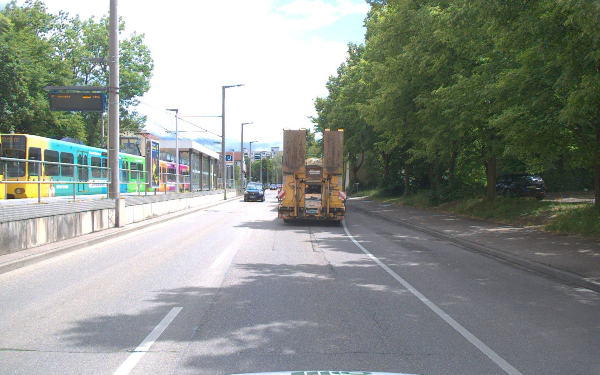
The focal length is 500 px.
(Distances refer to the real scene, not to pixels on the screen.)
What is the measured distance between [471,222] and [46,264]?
14.3m

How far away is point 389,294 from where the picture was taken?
24.0ft

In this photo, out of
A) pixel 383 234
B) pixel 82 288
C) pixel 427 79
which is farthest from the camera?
pixel 427 79

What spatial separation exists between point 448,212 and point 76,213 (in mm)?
17020

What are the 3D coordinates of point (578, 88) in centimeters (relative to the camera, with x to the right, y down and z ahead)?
(547, -182, 1008)

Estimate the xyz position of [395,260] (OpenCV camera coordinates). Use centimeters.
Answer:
(186, 149, 1034)

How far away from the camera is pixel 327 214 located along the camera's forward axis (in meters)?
18.4

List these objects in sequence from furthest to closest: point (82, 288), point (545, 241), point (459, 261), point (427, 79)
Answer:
point (427, 79) > point (545, 241) > point (459, 261) > point (82, 288)

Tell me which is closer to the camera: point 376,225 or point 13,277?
point 13,277

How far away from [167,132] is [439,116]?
98.2 feet

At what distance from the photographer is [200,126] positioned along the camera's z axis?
44.1m

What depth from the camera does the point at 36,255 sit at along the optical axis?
927 centimetres

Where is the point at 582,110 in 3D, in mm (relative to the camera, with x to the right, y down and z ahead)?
(4954, -1256, 9014)

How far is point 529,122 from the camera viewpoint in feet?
38.9

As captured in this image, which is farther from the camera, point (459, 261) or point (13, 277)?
point (459, 261)

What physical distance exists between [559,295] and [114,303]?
6178 mm

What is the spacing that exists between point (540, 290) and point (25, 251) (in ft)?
30.8

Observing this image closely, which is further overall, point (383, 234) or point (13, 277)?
point (383, 234)

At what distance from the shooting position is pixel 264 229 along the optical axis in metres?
17.3

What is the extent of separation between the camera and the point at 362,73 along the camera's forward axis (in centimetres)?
3019

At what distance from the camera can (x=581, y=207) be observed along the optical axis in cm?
1543

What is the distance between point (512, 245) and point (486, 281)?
176 inches

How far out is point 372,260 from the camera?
10.6 m
